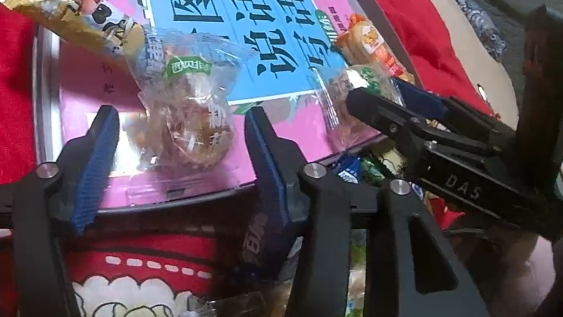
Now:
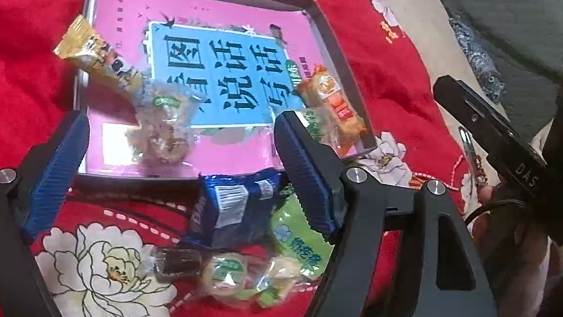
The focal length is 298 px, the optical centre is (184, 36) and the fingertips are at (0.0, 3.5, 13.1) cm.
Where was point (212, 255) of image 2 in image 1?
[279, 291]
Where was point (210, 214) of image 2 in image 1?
[273, 232]
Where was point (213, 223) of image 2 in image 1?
[286, 248]
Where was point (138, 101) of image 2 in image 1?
[140, 71]
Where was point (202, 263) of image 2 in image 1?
[267, 306]
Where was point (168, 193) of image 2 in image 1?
[203, 212]
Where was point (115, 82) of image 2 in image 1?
[100, 42]
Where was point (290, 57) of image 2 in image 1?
[319, 7]
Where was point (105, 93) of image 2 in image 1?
[86, 64]
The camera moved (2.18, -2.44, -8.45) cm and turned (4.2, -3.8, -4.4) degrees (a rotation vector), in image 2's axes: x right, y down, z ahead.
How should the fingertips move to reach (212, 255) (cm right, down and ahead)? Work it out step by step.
Same point in image 1: (279, 291)
Lens distortion: too large to triangulate
Depth ~ 17.0 cm
Right of the camera ~ 2.0 cm
Down from the camera ~ 15.6 cm
From the fingertips = (right, down, depth) - fingertips = (2.0, 15.6, 17.0) - (0.0, 3.5, 13.1) = (2.0, 12.1, 3.9) cm
Between the fingers? no
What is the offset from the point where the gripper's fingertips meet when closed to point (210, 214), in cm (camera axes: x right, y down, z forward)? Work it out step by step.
Same point in image 1: (273, 232)
Lens distortion: too large to triangulate
Depth ~ 17.4 cm
Right of the camera ~ 1.7 cm
Down from the camera ~ 12.0 cm
From the fingertips = (right, down, depth) - fingertips = (1.7, 12.0, 17.4) - (0.0, 3.5, 13.1) = (1.7, 8.5, 4.3) cm
Between the fingers? no
